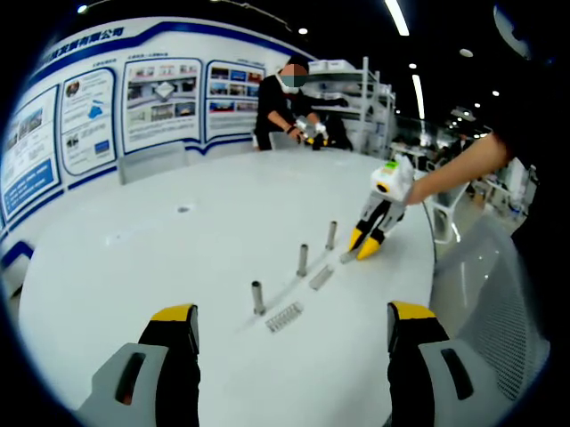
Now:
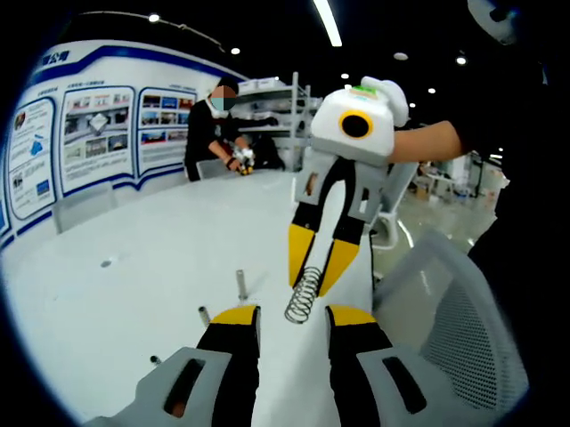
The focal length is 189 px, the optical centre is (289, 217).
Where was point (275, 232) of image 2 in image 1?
[351, 202]
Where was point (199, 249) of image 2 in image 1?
[282, 206]
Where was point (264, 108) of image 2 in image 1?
[333, 88]
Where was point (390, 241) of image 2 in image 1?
[445, 236]
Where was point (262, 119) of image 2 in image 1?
[332, 99]
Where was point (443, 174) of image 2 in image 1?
[501, 184]
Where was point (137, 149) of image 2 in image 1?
[205, 117]
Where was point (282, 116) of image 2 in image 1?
[352, 98]
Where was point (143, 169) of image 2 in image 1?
[210, 135]
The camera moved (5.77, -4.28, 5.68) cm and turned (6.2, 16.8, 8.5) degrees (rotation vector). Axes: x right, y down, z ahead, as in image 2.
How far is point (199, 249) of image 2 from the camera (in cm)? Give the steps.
Same point in image 1: (282, 206)
Lens distortion: too large to triangulate
Depth by eye ≈ 43.5 cm
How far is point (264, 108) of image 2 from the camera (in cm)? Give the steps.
Same point in image 1: (333, 88)
Lens distortion: too large to triangulate
Depth by eye ≈ 331.5 cm
